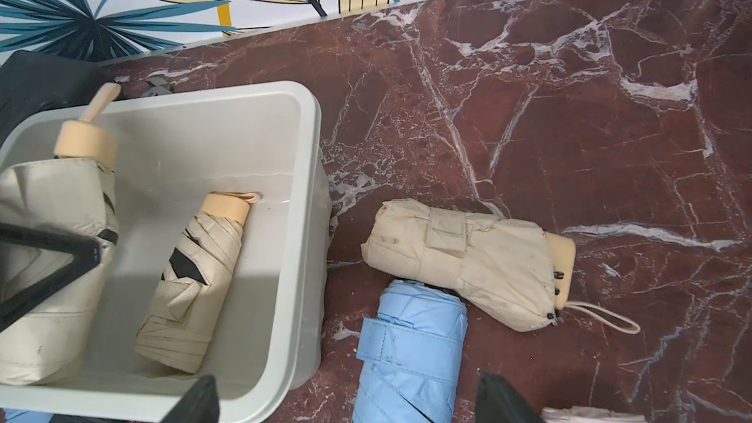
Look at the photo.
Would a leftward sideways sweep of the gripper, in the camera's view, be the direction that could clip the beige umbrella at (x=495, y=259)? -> no
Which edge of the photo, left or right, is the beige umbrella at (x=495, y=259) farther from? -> left
